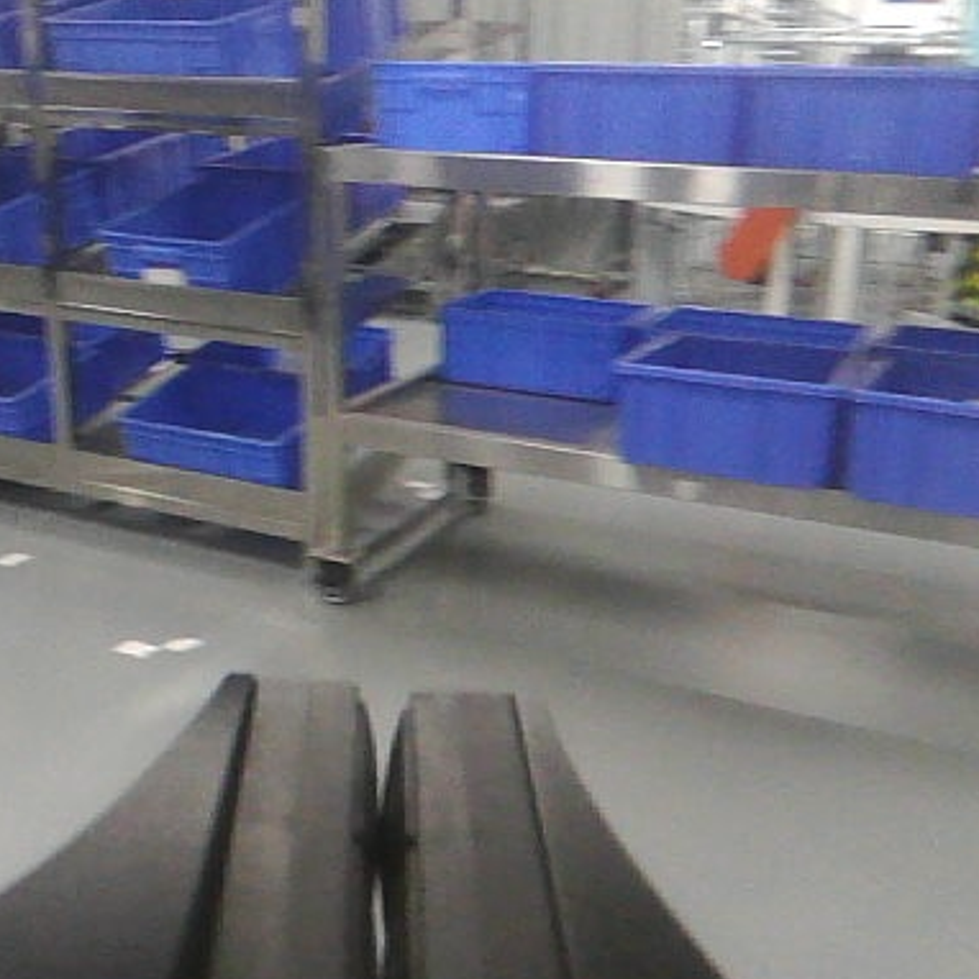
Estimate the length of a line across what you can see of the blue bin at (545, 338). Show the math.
Physical size: about 21.1 cm
Edge pixels: (539, 394), (550, 294)
Size in the image = sqrt((550 - 539)^2 + (394 - 294)^2) = 101 px
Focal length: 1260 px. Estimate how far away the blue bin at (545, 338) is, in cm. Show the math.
Distance from the camera = focal length * physical size / size in the image = 1260 * 21.1 / 101 = 263.2 cm
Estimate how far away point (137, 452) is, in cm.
268.3
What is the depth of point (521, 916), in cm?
8.0
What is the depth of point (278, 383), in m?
2.784
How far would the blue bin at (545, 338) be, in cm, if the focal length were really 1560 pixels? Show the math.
Distance from the camera = focal length * physical size / size in the image = 1560 * 21.1 / 101 = 325.9 cm
